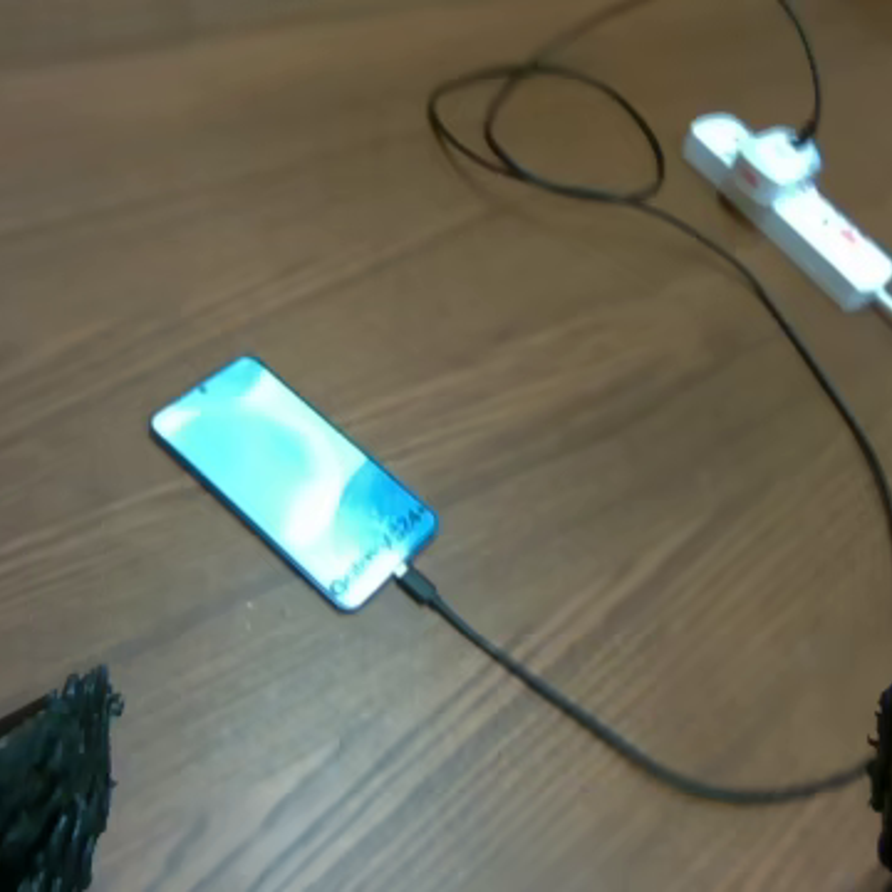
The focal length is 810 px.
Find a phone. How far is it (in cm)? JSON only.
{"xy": [318, 499], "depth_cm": 44.0}
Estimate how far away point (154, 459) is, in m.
0.439
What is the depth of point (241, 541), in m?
0.426
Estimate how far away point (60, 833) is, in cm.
8.6
